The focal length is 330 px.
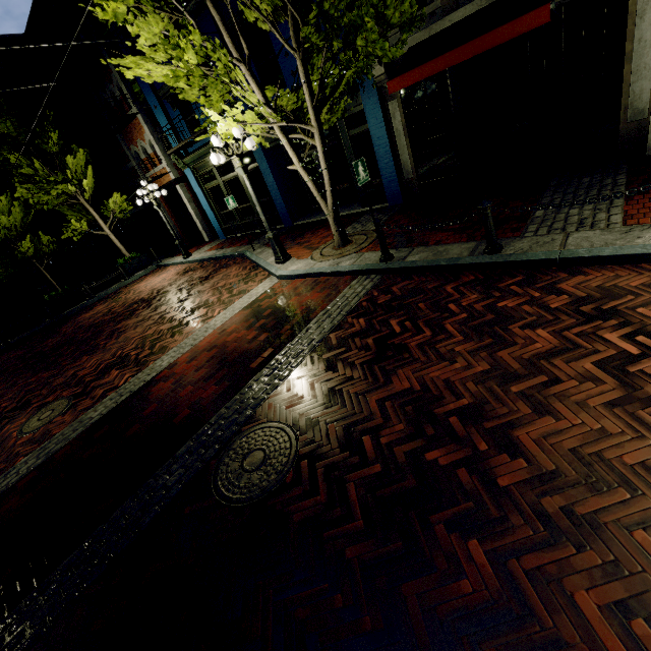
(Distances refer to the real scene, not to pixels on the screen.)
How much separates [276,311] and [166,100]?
12622mm

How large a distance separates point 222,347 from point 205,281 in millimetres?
5713

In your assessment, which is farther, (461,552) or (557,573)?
(461,552)

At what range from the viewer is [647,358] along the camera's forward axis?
2959 millimetres

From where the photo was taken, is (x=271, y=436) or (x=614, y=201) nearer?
(x=271, y=436)

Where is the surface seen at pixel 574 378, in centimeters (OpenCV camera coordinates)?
(233, 50, 305)

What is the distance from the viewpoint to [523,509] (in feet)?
7.63

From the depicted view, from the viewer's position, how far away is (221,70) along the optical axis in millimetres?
6133

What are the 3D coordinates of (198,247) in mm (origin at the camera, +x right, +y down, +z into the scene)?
(-6833, -4199, 17562)

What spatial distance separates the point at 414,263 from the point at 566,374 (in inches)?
134

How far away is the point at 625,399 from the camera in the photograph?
107 inches

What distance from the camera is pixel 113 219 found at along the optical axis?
17922 millimetres

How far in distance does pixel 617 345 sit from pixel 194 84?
7444mm

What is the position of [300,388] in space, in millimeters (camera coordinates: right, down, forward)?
(-337, 846, 4402)

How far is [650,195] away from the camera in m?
5.14

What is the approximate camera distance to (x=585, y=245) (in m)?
4.57

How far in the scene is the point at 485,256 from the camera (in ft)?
17.4

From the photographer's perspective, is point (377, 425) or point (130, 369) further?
point (130, 369)

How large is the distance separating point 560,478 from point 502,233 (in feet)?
15.4

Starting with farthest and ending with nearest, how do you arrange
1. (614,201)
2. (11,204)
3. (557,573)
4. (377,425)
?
1. (11,204)
2. (614,201)
3. (377,425)
4. (557,573)

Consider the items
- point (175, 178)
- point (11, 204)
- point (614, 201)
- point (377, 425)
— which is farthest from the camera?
point (175, 178)

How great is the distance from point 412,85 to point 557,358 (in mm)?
7792

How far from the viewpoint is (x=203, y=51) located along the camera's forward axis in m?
5.90
